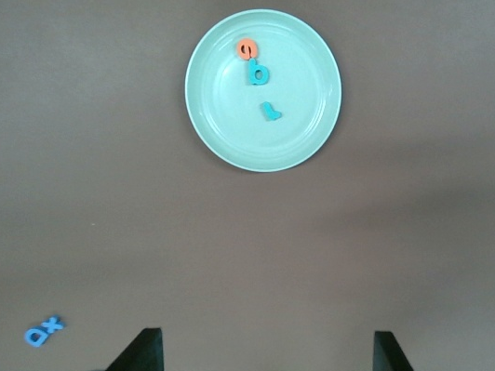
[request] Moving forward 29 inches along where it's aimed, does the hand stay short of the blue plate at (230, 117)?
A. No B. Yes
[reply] A.
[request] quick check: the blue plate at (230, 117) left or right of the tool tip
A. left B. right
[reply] A.
